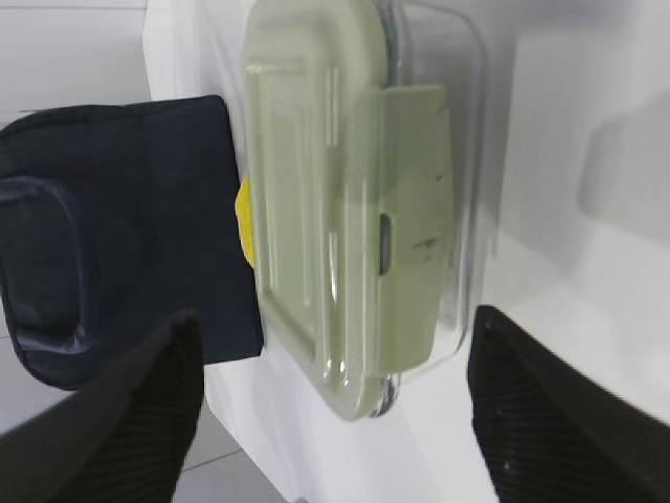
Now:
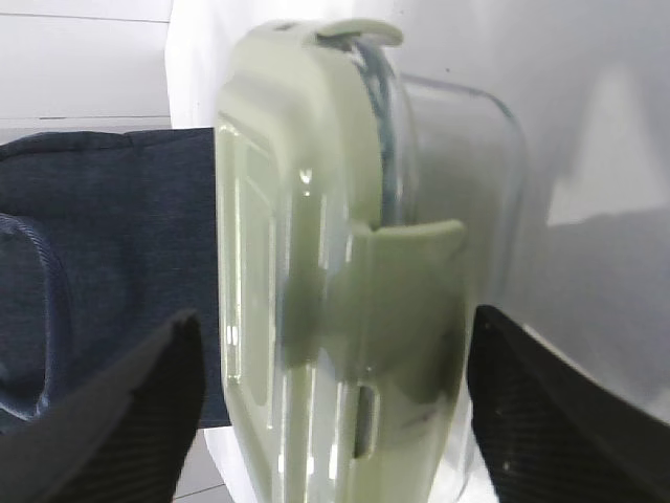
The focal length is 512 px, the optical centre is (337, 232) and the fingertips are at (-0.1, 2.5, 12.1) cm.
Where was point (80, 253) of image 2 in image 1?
[100, 209]
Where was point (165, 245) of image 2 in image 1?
[172, 201]
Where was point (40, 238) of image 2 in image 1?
[65, 196]
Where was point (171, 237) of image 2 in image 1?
[176, 194]
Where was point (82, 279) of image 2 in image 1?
[104, 231]
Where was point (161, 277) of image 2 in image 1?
[170, 229]
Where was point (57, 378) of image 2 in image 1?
[90, 315]
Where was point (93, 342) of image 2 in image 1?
[117, 287]
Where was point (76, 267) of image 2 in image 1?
[98, 221]
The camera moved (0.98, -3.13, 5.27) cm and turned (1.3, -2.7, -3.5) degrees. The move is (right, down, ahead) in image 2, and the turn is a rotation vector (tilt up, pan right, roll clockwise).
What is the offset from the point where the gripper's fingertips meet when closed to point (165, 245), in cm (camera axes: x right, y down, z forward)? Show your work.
Same point in image 1: (172, 201)
Lens distortion: small
With the camera's turn undone = (172, 201) rotated by (-1.3, 2.7, 3.5) degrees = (200, 204)
Parallax in y = 204 - 245 = -41 px
Pixels from centre = 204 - 232 = -28 px
Depth = (focal length * move down - pixels from centre * move ahead) / parallax = (512 * (-3.13) - (-28) * 5.27) / (-41) = (-1602.56 - (-147.56)) / (-41) = -1455 / (-41) = 35.5 cm
Right of the camera = (x - centre x) * depth / focal length = (165 - 337) * 35.5 / 512 = -11.9 cm
Down from the camera = (y - centre y) * depth / focal length = (245 - 232) * 35.5 / 512 = 0.9 cm
Offset = (right, down, depth) - fingertips = (-11.9, 0.9, 35.5) - (-0.1, 2.5, 12.1) = (-11.8, -1.6, 23.4) cm
Between the fingers? no
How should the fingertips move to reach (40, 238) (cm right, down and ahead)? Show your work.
Same point in image 1: (65, 196)
Lens distortion: small
With the camera's turn undone = (65, 196) rotated by (-1.3, 2.7, 3.5) degrees = (98, 193)
Parallax in x = 98 - 40 = 58 px
Pixels from centre = 98 - 337 = -239 px
Depth = (focal length * move right - pixels from centre * move ahead) / parallax = (512 * 0.98 - (-239) * 5.27) / 58 = (501.76 - (-1259.53)) / 58 = 1761.29 / 58 = 30.4 cm
Right of the camera ~ -17.5 cm
Down from the camera ~ 0.3 cm
Offset = (right, down, depth) - fingertips = (-17.5, 0.3, 30.4) - (-0.1, 2.5, 12.1) = (-17.4, -2.2, 18.3) cm
Between the fingers? no
